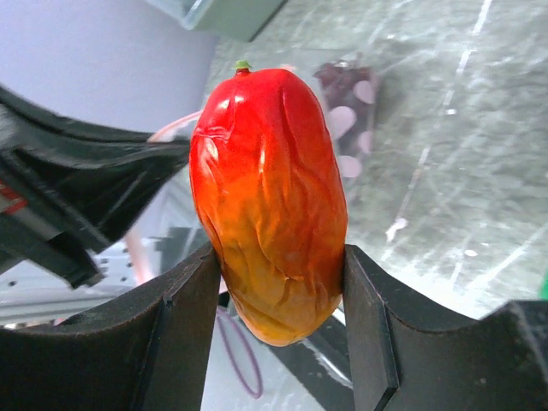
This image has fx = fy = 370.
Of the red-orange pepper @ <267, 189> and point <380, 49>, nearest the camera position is the red-orange pepper @ <267, 189>.
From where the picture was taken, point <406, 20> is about 16.2 inches away.
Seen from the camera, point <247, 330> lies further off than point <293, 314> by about 17.5 inches.
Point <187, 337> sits 3.8 inches from the camera.
